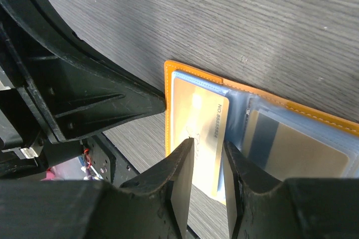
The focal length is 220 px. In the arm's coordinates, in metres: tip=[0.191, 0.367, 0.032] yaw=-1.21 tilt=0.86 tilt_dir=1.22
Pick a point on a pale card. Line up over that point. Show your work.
Pale card: pixel (200, 117)
Where the gripper would land: (212, 141)
Gap right in the image ~ -0.011 m
Gap up in the image ~ 0.016 m
Image right, in the arm's axes = (cos(yaw), sin(yaw)) = (cos(-1.21), sin(-1.21)) = (0.353, -0.936)
Image up, in the arm's axes = (-sin(yaw), cos(yaw)) = (0.936, 0.353)
Move = gap right * image right + gap up * image up = -0.011 * (0.353, -0.936) + 0.016 * (0.936, 0.353) = (0.011, 0.016) m
Target = tip + move = (0.191, 0.367) + (0.011, 0.016) = (0.202, 0.383) m
Length of the move = sqrt(0.011**2 + 0.016**2) = 0.019 m
Lined up before the move (within 0.02 m)? 0.019 < 0.02, so yes
